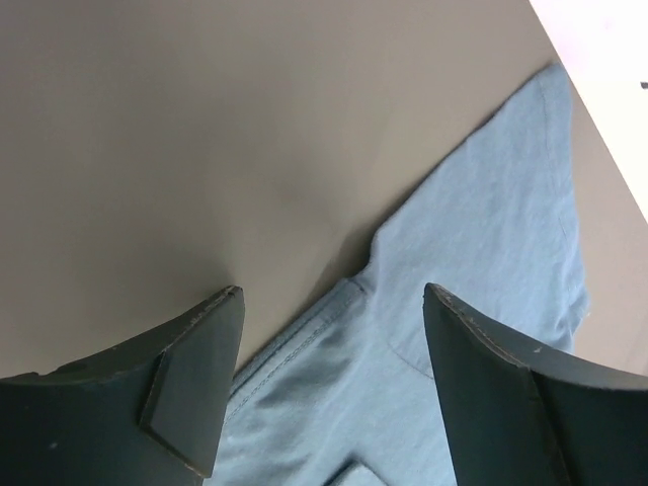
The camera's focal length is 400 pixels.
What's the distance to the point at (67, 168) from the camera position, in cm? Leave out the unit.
11.4
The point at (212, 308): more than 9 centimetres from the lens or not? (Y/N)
Y
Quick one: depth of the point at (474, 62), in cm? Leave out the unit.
19.7
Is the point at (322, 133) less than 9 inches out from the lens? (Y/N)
Y
